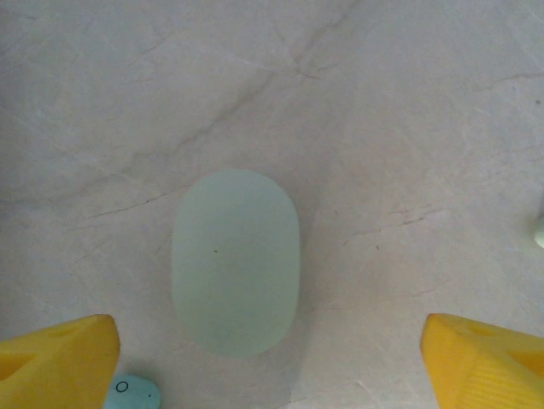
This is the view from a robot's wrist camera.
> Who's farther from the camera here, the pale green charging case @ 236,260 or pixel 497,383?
the pale green charging case @ 236,260
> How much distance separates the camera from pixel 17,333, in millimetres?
131mm
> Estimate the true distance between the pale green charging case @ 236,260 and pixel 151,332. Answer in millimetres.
44mm
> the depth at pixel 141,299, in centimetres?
13.0cm
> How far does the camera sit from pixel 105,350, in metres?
0.087m
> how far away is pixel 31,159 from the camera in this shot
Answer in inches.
5.1in
